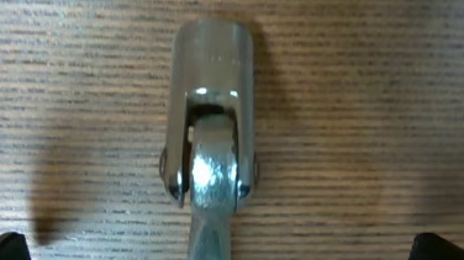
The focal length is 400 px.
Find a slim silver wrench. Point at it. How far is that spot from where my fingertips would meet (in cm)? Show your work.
Where the fingertips would meet: at (219, 252), depth ≈ 9.5 cm
Slim silver wrench: at (206, 165), depth ≈ 6.7 cm
Ahead = object depth - fingertip depth = 6.7 - 9.5 = -2.8 cm
Right of the fingertips ≈ -0.2 cm
Down from the fingertips ≈ -2.5 cm
Total distance = √(ahead² + right² + down²) = √((-2.8)² + (-0.2)² + (-2.5)²) = 3.8 cm
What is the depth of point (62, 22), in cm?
8.7
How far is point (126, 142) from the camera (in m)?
0.097
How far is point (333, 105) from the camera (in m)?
0.096
